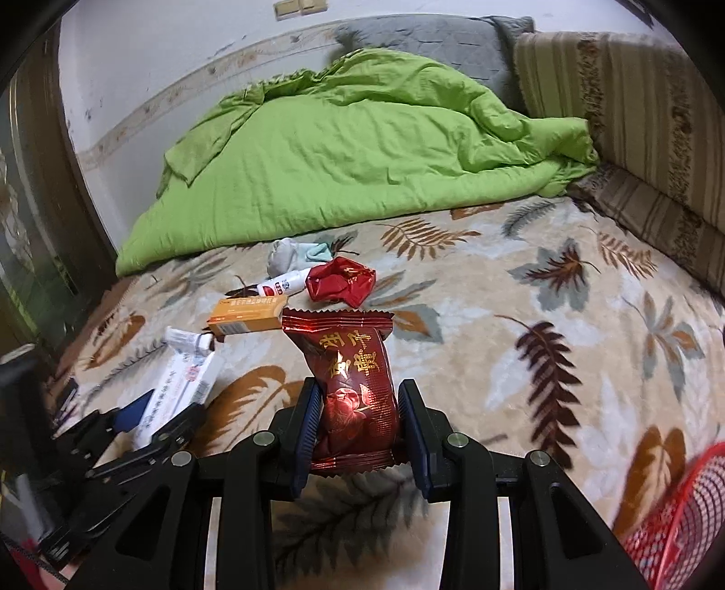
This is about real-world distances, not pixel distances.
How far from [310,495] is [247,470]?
0.446ft

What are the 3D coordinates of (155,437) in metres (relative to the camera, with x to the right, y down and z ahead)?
(-0.131, 0.088, 0.123)

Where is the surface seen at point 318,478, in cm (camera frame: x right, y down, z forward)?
(-3.1, 12.9, 16.6)

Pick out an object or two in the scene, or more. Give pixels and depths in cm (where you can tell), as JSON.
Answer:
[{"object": "dark red foil snack packet", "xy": [354, 381], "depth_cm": 9.8}, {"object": "red mesh plastic basket", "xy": [681, 523]}]

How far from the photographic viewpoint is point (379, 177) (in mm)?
543

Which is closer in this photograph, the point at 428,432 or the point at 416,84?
the point at 428,432

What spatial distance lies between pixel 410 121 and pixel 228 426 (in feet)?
2.22

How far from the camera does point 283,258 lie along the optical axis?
1.237 ft

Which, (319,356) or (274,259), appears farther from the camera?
(274,259)

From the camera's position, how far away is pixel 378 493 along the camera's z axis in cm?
15.2

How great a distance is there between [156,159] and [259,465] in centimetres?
115.4

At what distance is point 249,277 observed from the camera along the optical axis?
42.8 cm

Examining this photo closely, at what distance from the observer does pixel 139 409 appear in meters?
0.16

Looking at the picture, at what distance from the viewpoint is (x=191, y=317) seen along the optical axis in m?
0.35

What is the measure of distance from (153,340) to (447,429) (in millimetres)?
438

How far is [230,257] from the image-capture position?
0.52m

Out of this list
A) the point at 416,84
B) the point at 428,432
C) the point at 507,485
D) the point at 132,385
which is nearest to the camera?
the point at 507,485

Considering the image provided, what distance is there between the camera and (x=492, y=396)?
0.19 meters
